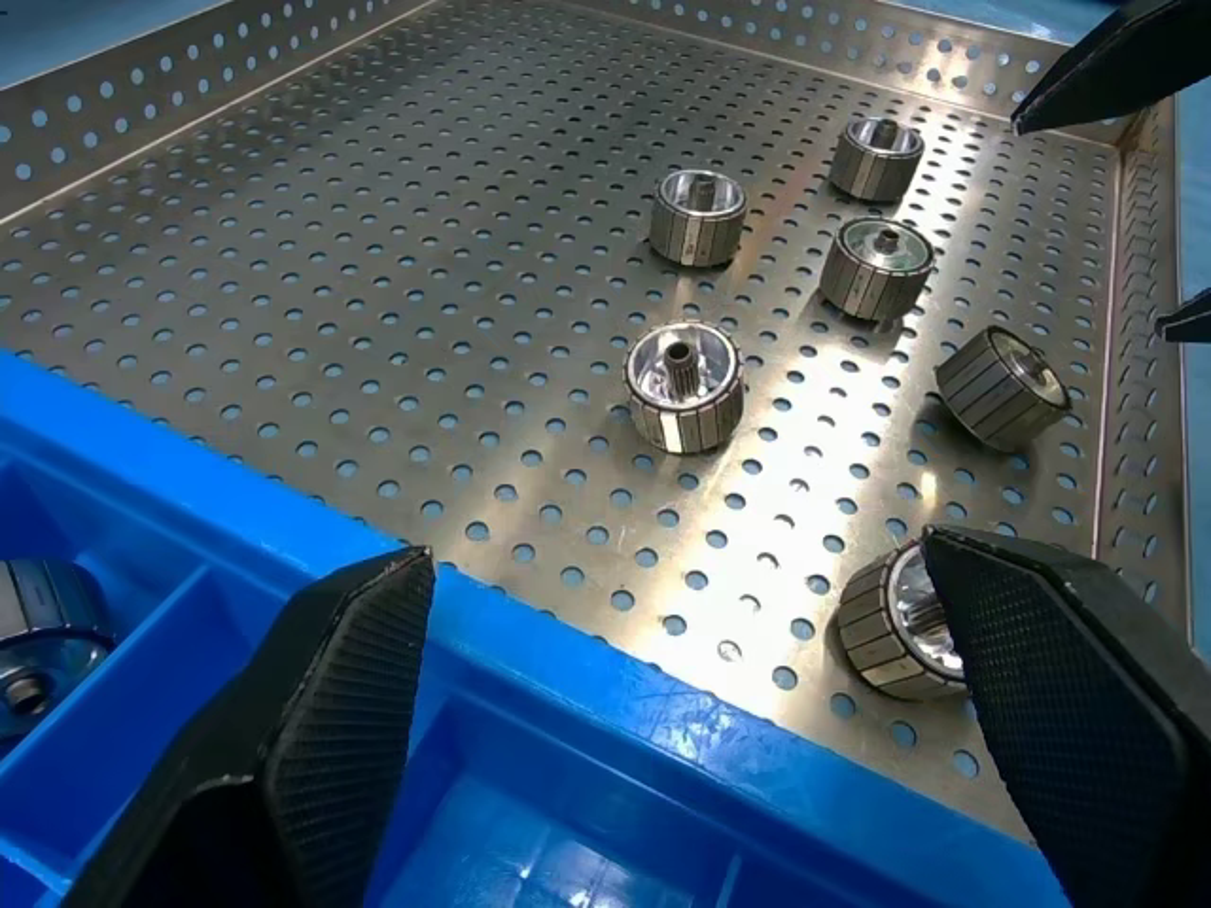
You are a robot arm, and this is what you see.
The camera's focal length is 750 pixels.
What gripper opening do I need for the shiny metal roller at 701,207?
(A) 38 millimeters
(B) 60 millimeters
Answer: (A) 38 millimeters
How long would a straight line from the shiny metal roller at 701,207 to the blue tray at 581,780 be?
(A) 438 millimeters
(B) 260 millimeters
Answer: (B) 260 millimeters
Which is nearer to us in this shot, the blue tray or the shiny metal roller at 701,207?
(A) the shiny metal roller
(B) the blue tray
Answer: (B) the blue tray
